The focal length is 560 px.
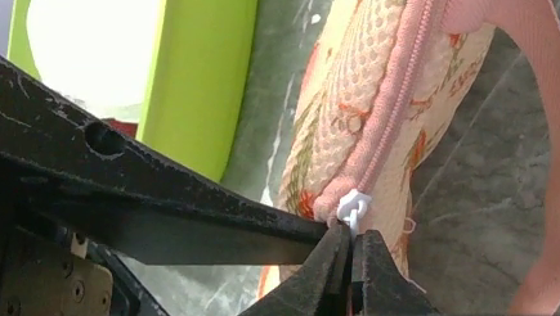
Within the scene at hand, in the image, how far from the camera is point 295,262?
6.63 inches

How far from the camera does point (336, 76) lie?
146 millimetres

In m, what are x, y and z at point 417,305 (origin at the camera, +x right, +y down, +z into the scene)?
(0.022, 0.023, 0.086)

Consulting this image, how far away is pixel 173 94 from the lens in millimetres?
354

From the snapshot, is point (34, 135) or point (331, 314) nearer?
point (331, 314)

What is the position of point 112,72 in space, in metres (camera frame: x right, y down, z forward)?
(-0.126, -0.066, 0.460)

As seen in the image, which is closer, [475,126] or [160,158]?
[160,158]

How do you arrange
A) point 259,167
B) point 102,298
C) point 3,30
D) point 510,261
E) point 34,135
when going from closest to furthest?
1. point 34,135
2. point 102,298
3. point 510,261
4. point 259,167
5. point 3,30

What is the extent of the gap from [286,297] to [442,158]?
18.9 cm

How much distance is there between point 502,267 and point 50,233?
0.174m

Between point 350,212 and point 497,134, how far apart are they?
125 millimetres

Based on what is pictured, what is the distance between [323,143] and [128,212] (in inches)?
1.97

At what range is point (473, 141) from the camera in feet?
0.817

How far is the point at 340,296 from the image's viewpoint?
0.095 m

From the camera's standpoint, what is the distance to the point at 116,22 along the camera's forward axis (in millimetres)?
444

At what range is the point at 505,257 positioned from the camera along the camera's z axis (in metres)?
0.230

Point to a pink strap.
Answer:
(551, 121)

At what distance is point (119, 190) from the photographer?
0.132m
